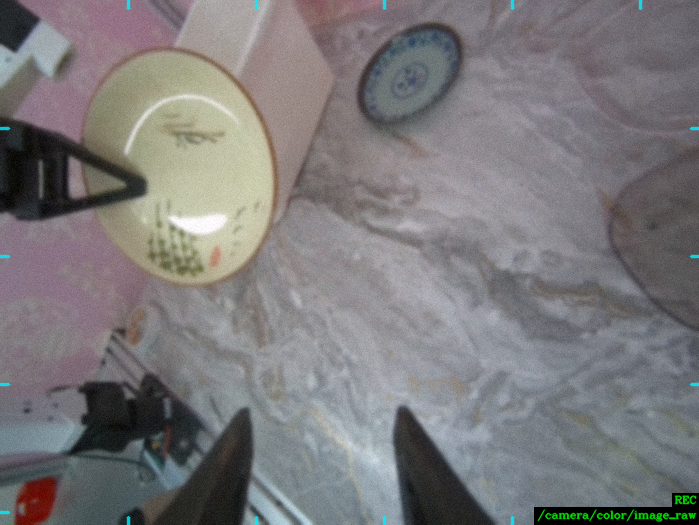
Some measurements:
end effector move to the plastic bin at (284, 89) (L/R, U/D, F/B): left 0.054 metres, up 0.100 metres, forward 0.426 metres
